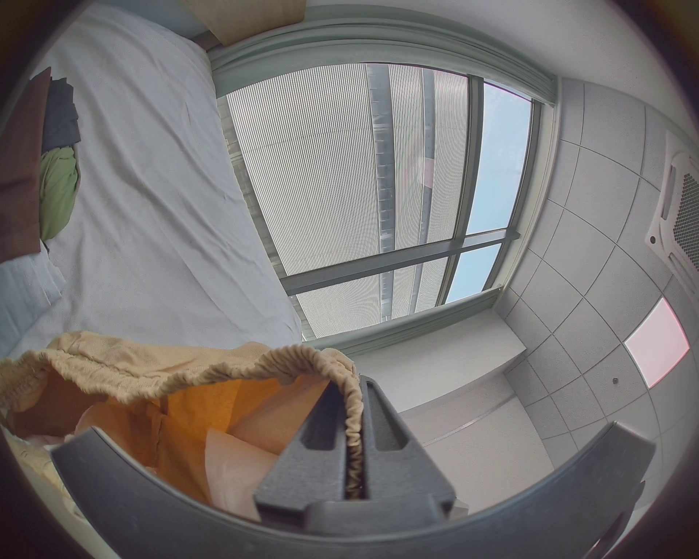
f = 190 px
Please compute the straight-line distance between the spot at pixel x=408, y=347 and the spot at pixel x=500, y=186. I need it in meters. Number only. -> 2.04
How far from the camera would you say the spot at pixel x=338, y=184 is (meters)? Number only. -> 1.15
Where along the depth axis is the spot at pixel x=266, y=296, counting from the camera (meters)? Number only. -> 0.97
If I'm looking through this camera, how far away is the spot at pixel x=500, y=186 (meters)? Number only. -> 1.43
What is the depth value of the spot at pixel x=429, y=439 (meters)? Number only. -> 1.74
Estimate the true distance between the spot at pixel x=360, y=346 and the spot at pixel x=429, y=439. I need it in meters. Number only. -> 1.48
